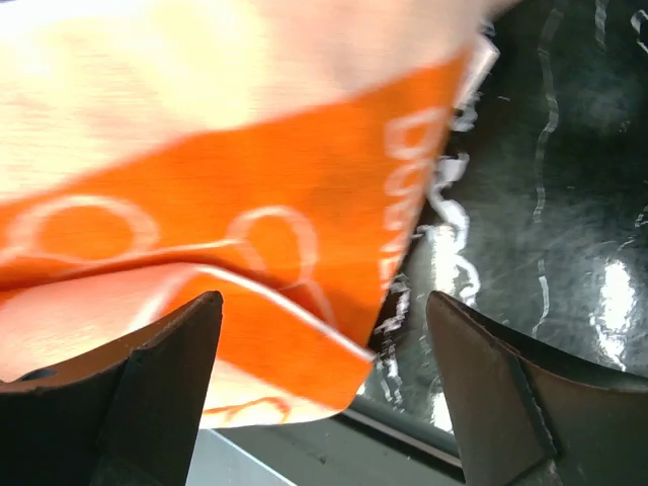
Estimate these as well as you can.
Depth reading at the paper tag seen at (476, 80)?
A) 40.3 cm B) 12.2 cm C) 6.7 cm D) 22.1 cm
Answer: D)
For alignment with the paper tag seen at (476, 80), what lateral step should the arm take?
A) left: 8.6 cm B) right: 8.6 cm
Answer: B)
